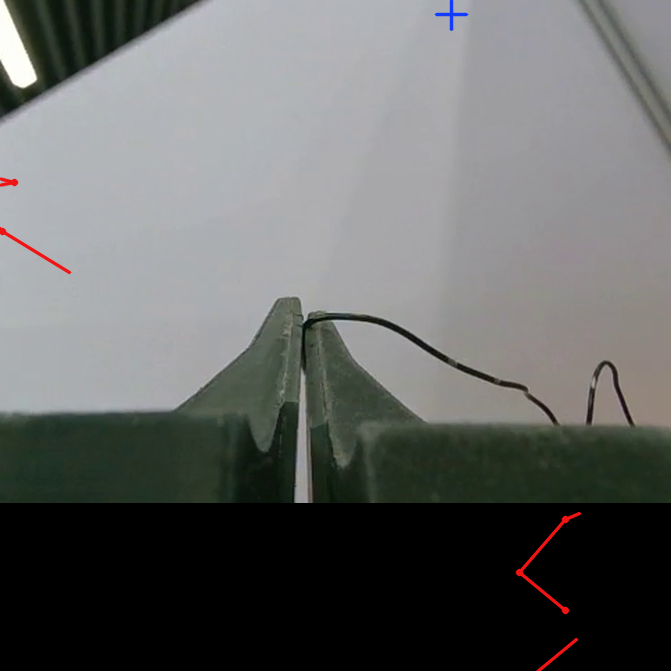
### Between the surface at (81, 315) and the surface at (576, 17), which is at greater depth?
surface at (576, 17)

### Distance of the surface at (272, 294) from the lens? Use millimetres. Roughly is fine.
749

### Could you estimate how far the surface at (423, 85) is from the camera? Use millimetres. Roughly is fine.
837

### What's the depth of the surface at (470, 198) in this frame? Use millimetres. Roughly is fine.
854

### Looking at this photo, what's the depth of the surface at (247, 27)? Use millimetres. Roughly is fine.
755

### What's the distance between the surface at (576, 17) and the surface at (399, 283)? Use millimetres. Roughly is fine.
511

